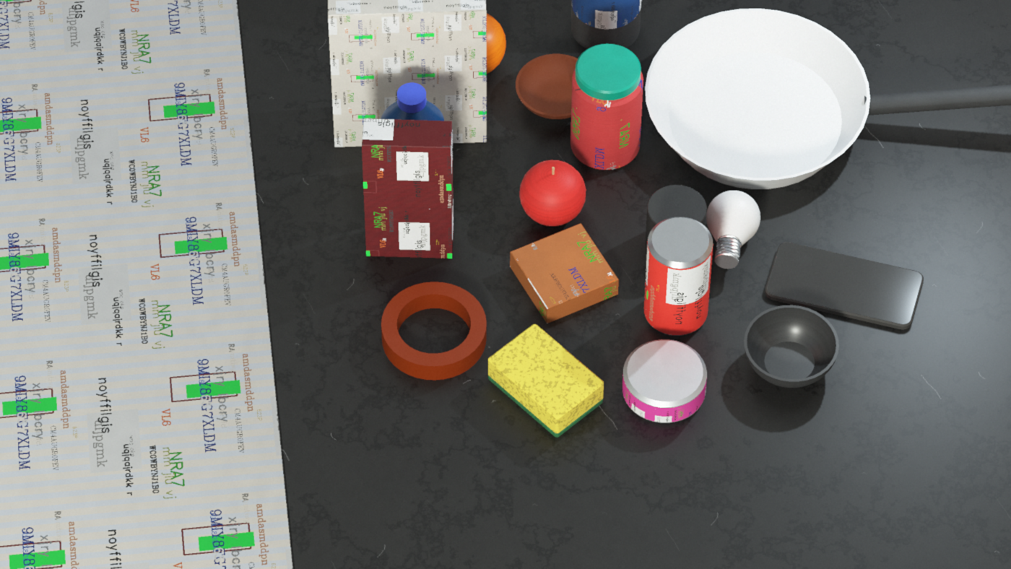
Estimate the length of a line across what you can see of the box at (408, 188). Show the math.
Actual span ≈ 9.1 cm
Opposite edges: (363, 188), (452, 188)
Apparent span = 452 - 363 = 89 px
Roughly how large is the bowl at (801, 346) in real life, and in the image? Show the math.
Actual span ≈ 9.6 cm
Opposite edges: (744, 346), (838, 346)
Apparent span = 838 - 744 = 94 px
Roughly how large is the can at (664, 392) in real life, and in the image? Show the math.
Actual span ≈ 8.8 cm
Opposite edges: (664, 339), (664, 422)
Apparent span = 422 - 339 = 83 px
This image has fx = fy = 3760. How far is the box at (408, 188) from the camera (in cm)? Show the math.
Depth = focal length · actual span / apparent span = 3760 · 9.1 / 89 = 384.4 cm
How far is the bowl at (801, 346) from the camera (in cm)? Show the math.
Depth = focal length · actual span / apparent span = 3760 · 9.6 / 94 = 384.0 cm
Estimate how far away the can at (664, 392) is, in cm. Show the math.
Depth = focal length · actual span / apparent span = 3760 · 8.8 / 83 = 398.7 cm
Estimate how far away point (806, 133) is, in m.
4.031
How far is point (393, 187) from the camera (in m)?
3.840
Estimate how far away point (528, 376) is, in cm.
379.7
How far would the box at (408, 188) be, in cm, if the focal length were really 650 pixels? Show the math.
Depth = focal length · actual span / apparent span = 650 · 9.1 / 89 = 66.5 cm
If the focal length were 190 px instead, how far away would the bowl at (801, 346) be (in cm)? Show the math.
Depth = focal length · actual span / apparent span = 190 · 9.6 / 94 = 19.4 cm
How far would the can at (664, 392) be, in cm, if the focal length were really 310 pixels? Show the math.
Depth = focal length · actual span / apparent span = 310 · 8.8 / 83 = 32.9 cm
